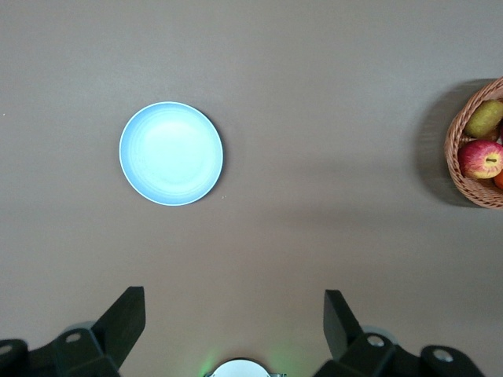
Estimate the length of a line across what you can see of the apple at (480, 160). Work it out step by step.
Physical size ~ 7.0 cm
Edges: (480, 139), (480, 178)
Apparent size = 178 - 139 = 39 px
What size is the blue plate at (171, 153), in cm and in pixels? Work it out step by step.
Physical size ~ 19.9 cm
Edges: (171, 102), (171, 206)
Apparent size = 206 - 102 = 104 px
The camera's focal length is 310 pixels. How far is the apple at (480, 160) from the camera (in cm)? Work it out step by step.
Distance = focal length * physical size / apparent size = 310 * 7.0 / 39 = 55.6 cm
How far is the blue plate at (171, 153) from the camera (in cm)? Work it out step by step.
Distance = focal length * physical size / apparent size = 310 * 19.9 / 104 = 59.3 cm
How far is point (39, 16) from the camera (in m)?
0.55
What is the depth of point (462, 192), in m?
0.56
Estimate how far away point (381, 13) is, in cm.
55.2
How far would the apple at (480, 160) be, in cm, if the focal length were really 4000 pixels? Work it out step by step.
Distance = focal length * physical size / apparent size = 4000 * 7.0 / 39 = 717.9 cm
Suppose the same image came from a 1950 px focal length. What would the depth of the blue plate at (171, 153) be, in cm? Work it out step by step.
Distance = focal length * physical size / apparent size = 1950 * 19.9 / 104 = 373.1 cm
